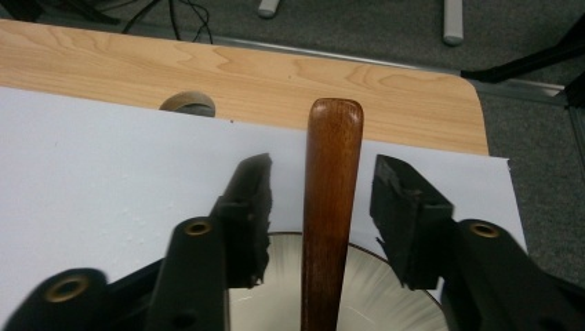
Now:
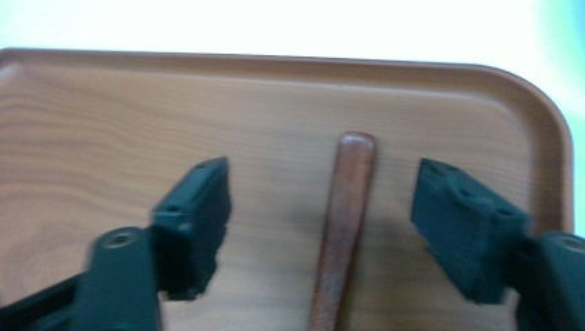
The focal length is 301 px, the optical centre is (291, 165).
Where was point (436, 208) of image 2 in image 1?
on the gripper
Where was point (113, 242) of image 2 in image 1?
on the gripper
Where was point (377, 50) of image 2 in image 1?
out of view
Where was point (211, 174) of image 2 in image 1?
on the gripper
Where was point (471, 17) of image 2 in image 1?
out of view
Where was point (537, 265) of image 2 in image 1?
on the gripper
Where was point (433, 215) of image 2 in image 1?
on the gripper
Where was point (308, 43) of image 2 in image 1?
out of view
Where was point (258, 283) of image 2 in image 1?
out of view
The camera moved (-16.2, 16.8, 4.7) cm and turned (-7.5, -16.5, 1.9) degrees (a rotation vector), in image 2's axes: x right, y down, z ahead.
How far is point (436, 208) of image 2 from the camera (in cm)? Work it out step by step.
Match in image 1: it moves with the camera, so can't triangulate
Estimated depth ≈ 8.3 cm
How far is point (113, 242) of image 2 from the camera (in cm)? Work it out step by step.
Match in image 1: it moves with the camera, so can't triangulate
Estimated depth ≈ 6.5 cm
